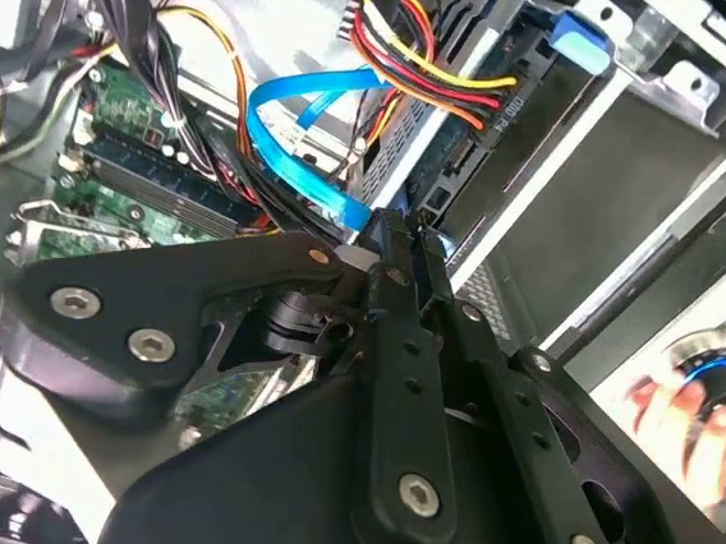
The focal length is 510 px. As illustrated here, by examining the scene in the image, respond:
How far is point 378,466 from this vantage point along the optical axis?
0.063m

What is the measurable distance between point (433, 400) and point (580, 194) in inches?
7.80

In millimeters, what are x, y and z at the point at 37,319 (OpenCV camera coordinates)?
(-42, 6, 64)

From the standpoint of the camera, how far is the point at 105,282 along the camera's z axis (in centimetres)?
7.6

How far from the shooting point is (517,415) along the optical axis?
0.282 ft

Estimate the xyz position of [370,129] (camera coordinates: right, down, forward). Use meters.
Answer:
(0.003, -0.067, 0.240)

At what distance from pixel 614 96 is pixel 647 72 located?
0.011 m

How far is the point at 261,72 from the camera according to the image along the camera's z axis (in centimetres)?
29.4

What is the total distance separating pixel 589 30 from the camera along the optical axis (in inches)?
5.52

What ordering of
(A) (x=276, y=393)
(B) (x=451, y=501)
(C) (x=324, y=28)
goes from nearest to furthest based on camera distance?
1. (B) (x=451, y=501)
2. (C) (x=324, y=28)
3. (A) (x=276, y=393)

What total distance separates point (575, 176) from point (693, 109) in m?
0.103

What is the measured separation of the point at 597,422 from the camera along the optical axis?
0.104 m

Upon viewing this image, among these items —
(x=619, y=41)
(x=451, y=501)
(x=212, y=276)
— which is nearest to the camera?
(x=451, y=501)

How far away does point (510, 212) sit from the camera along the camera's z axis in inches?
6.75

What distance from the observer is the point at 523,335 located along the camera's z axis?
0.236m

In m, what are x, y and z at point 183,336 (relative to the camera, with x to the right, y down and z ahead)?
(-0.026, 0.009, 0.074)

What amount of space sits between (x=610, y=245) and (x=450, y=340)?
0.421 feet

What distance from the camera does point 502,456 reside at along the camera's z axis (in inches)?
3.19

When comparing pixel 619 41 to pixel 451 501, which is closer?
pixel 451 501

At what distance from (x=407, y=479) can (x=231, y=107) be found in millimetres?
278

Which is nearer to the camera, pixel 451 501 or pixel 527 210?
pixel 451 501

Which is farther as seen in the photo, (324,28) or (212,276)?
(324,28)

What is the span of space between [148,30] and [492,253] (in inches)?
8.09
